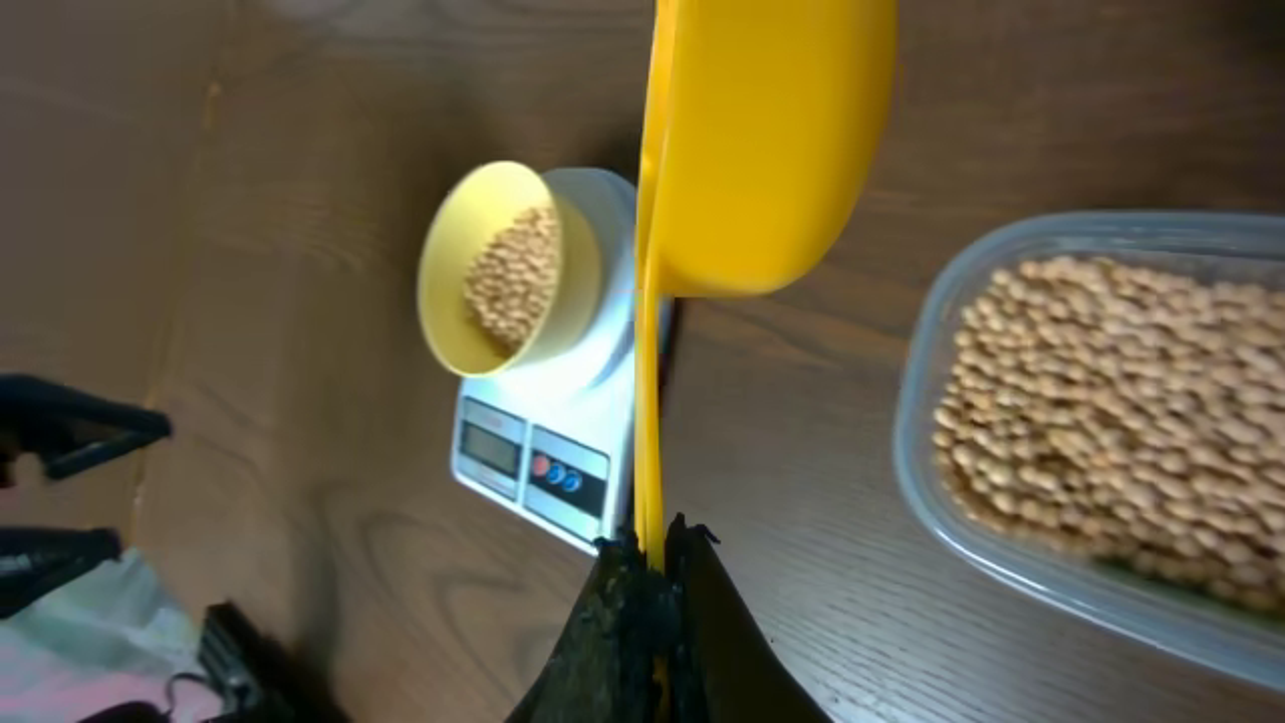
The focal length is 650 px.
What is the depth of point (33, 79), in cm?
78.1
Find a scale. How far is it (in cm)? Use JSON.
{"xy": [543, 444], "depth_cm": 40.2}
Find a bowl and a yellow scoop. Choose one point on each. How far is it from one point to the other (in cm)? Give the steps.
Bowl: pixel (502, 189), depth ≈ 37.5 cm
Yellow scoop: pixel (769, 83), depth ≈ 8.9 cm
Offset across the image ≈ 11.2 cm
Depth offset = 37.5 - 8.9 = 28.6 cm
Distance = √(offset across the image² + depth offset²) = √(11.2² + 28.6²) = 30.7 cm
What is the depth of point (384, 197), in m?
0.592
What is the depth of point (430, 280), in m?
0.392
